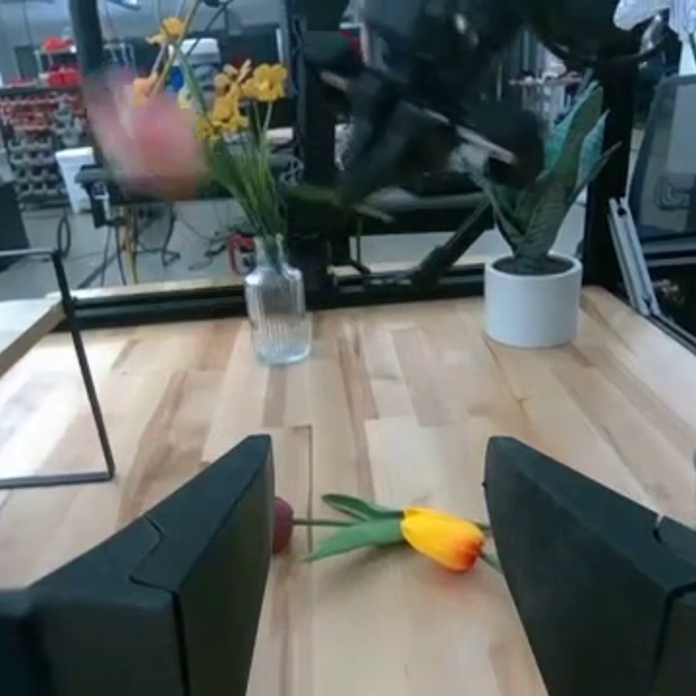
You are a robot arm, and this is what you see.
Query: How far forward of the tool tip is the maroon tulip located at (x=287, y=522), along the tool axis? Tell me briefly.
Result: 25.0cm in the pointing direction.
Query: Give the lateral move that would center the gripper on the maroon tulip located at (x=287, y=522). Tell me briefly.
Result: 3.5cm to the left, approximately.
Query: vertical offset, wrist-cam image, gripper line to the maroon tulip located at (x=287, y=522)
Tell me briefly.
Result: Nudge it 18.7cm down.
